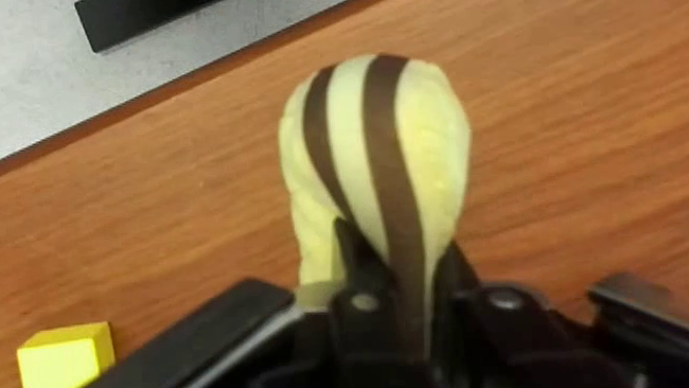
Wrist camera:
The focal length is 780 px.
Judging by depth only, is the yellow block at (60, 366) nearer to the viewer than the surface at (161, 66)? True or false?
True.

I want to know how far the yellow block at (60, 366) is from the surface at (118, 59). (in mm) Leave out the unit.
848

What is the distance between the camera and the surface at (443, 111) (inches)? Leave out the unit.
6.2

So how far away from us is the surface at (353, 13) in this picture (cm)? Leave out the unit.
30.8

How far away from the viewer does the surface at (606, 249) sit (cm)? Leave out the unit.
31.6

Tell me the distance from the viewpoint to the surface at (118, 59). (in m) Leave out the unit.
1.060

